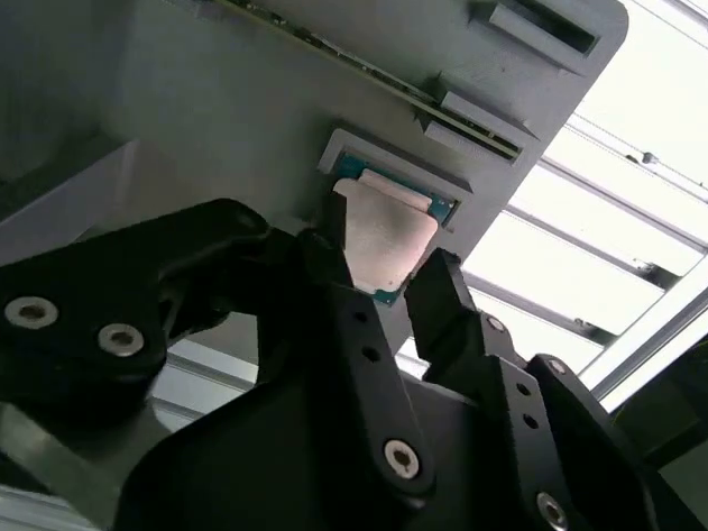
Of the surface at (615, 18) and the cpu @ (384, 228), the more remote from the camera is the cpu @ (384, 228).
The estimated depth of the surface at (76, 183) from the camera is 144mm.
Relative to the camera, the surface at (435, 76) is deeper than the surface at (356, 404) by 86mm.
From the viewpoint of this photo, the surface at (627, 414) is 1401mm away.
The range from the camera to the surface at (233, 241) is 101mm.
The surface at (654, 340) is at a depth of 221mm.
